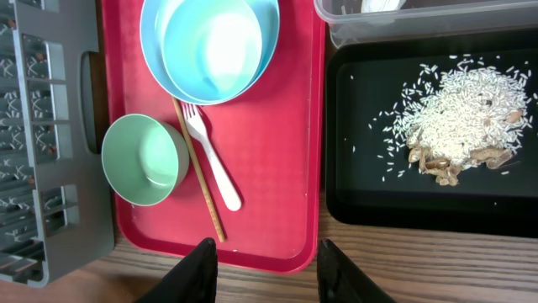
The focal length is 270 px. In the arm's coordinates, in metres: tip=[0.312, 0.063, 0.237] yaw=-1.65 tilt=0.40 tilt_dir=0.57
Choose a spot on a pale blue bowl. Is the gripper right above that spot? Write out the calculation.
Pale blue bowl: at (212, 41)
Spot straight below the gripper: (315, 159)
Offset right in the image ≈ -0.133 m
Offset up in the image ≈ 0.141 m
Image right, in the arm's axes = (cos(yaw), sin(yaw)) = (cos(-1.65), sin(-1.65)) = (-0.079, -0.997)
Image up, in the arm's axes = (-sin(yaw), cos(yaw)) = (0.997, -0.079)
Move = offset right × image right + offset up × image up = -0.133 × (-0.079, -0.997) + 0.141 × (0.997, -0.079) = (0.151, 0.121) m
Goal = tip + move = (0.312, 0.063) + (0.151, 0.121) = (0.463, 0.184) m
Distance to move = √(0.151² + 0.121²) = 0.193 m
Lined up (within 0.02 m)? 0.193 ≥ 0.02, so no
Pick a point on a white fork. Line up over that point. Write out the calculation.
White fork: at (197, 130)
Spot straight below the gripper: (315, 159)
Offset right in the image ≈ -0.156 m
Offset up in the image ≈ 0.030 m
Image right, in the arm's axes = (cos(yaw), sin(yaw)) = (cos(-1.65), sin(-1.65)) = (-0.079, -0.997)
Image up, in the arm's axes = (-sin(yaw), cos(yaw)) = (0.997, -0.079)
Move = offset right × image right + offset up × image up = -0.156 × (-0.079, -0.997) + 0.030 × (0.997, -0.079) = (0.042, 0.153) m
Goal = tip + move = (0.312, 0.063) + (0.042, 0.153) = (0.354, 0.216) m
Distance to move = √(0.042² + 0.153²) = 0.159 m
Lined up before moving (within 0.02 m)? 0.159 ≥ 0.02, so no
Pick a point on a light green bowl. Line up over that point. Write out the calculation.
Light green bowl: at (145, 154)
Spot straight below the gripper: (315, 159)
Offset right in the image ≈ -0.244 m
Offset up in the image ≈ -0.007 m
Image right, in the arm's axes = (cos(yaw), sin(yaw)) = (cos(-1.65), sin(-1.65)) = (-0.079, -0.997)
Image up, in the arm's axes = (-sin(yaw), cos(yaw)) = (0.997, -0.079)
Move = offset right × image right + offset up × image up = -0.244 × (-0.079, -0.997) + (-0.007) × (0.997, -0.079) = (0.012, 0.244) m
Goal = tip + move = (0.312, 0.063) + (0.012, 0.244) = (0.324, 0.307) m
Distance to move = √(0.012² + 0.244²) = 0.244 m
Lined up before moving (within 0.02 m)? 0.244 ≥ 0.02, so no
